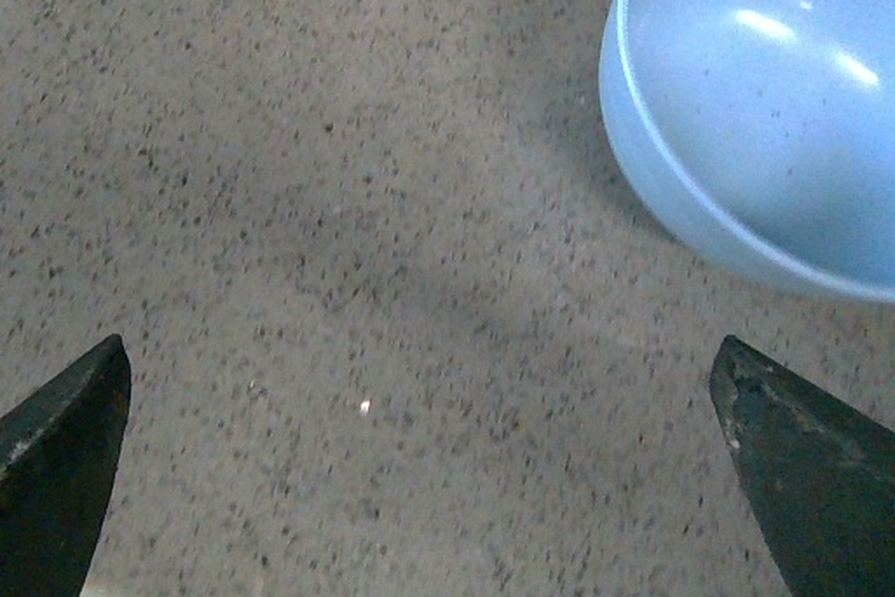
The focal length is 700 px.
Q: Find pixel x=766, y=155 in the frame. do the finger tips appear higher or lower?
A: Lower.
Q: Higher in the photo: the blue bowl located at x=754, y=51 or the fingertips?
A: The blue bowl located at x=754, y=51.
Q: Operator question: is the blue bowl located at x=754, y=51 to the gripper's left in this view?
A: No.
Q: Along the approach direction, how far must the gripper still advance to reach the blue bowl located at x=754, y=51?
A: 6.7 in.
